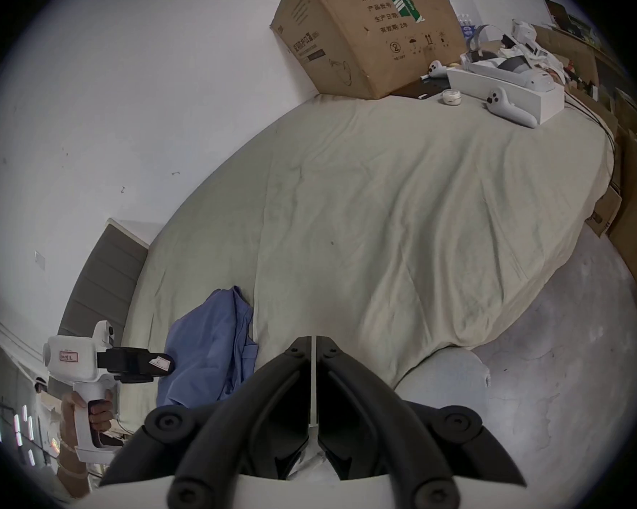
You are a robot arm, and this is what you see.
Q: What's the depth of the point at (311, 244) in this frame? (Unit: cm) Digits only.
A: 29.7
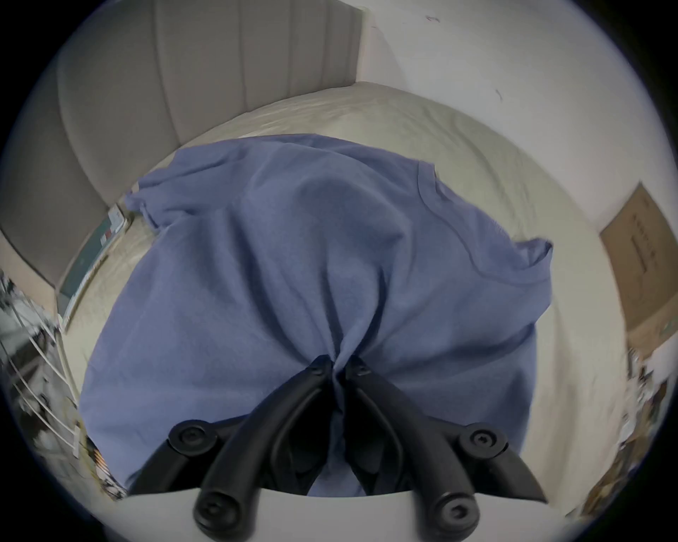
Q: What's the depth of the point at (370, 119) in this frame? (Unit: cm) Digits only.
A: 27.8
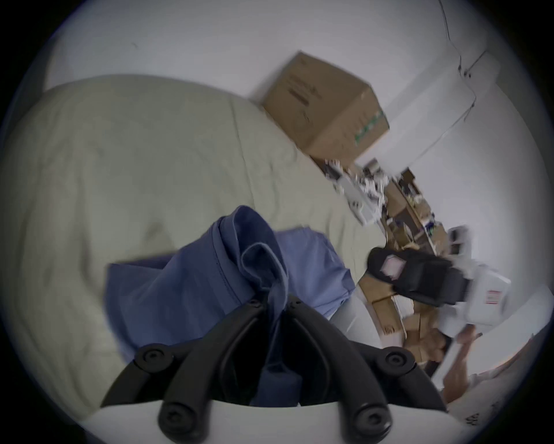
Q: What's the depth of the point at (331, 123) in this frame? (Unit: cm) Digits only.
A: 64.4
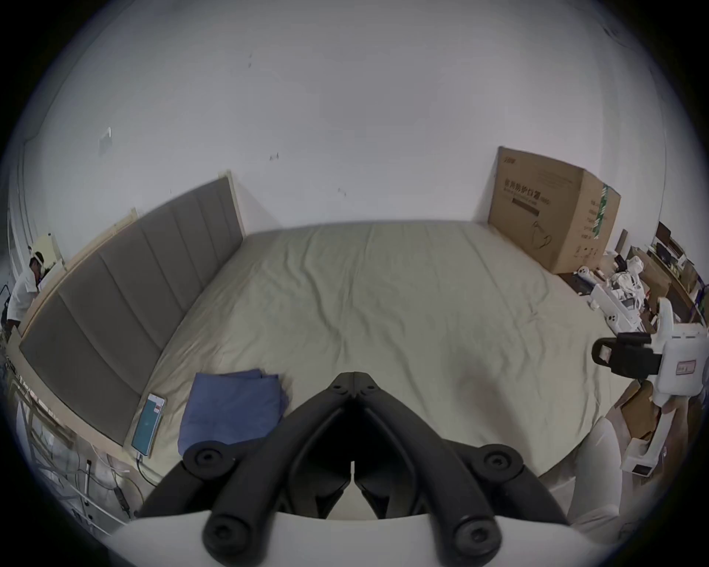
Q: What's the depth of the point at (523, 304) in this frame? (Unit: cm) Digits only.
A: 52.7
